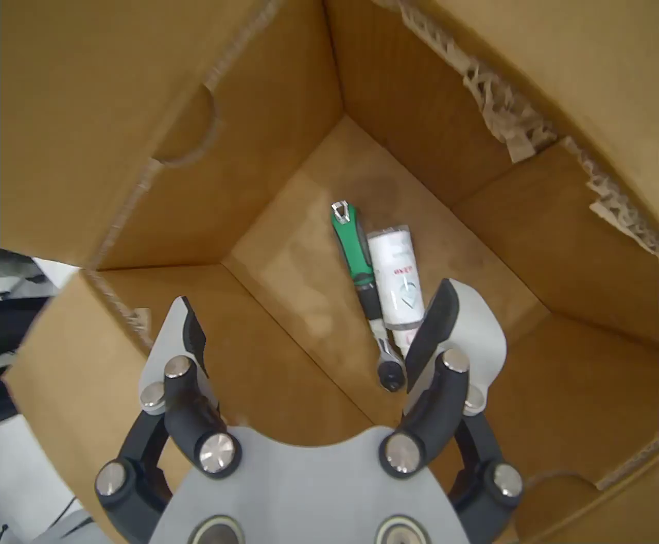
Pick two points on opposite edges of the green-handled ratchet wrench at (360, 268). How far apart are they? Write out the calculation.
Physical size ≈ 20.4 cm
Edges: (340, 201), (397, 390)
Apparent size = √((397 - 340)² + (390 - 201)²) = 197 px
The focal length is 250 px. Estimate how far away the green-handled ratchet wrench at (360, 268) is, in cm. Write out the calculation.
Depth = focal length · physical size / apparent size = 250 · 20.4 / 197 = 25.9 cm
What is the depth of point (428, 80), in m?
0.140
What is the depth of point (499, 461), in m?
0.069
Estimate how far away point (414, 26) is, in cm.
11.3
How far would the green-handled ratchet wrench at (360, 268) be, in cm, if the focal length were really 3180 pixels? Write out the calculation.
Depth = focal length · physical size / apparent size = 3180 · 20.4 / 197 = 329.3 cm
